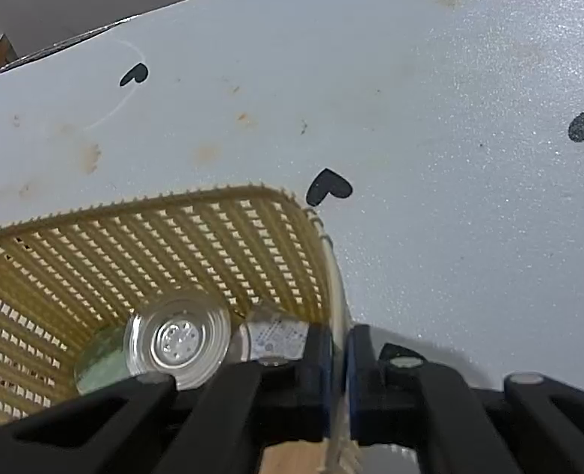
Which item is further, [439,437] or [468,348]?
[468,348]

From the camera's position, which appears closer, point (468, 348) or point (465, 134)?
point (468, 348)

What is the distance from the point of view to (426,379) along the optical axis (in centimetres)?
8.9

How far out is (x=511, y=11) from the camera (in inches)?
14.14

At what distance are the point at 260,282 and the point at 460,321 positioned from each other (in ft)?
0.319

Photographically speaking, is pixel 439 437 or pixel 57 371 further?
pixel 57 371

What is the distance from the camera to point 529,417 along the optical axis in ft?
0.243

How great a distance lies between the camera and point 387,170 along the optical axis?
31.7 cm

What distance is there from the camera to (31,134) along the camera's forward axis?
454 millimetres

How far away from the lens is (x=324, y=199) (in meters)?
0.320

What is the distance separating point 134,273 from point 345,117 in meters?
0.170

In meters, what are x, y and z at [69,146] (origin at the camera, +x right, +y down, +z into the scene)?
(-0.183, -0.071, 0.427)

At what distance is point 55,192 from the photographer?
15.81 inches

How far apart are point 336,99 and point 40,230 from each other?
209 mm

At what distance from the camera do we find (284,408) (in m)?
0.090

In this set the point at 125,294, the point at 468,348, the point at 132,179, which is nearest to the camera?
the point at 468,348

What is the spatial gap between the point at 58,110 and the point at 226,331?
0.316m

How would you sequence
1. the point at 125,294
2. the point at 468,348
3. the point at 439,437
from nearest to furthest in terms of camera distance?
the point at 439,437
the point at 468,348
the point at 125,294

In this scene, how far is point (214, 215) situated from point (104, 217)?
0.169ft

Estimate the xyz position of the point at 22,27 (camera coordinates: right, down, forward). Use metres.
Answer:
(-0.660, -0.488, 1.159)

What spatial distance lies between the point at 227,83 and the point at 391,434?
1.160ft

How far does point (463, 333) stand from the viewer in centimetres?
25.3

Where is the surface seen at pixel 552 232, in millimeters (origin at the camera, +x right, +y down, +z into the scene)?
(133, -1, 264)
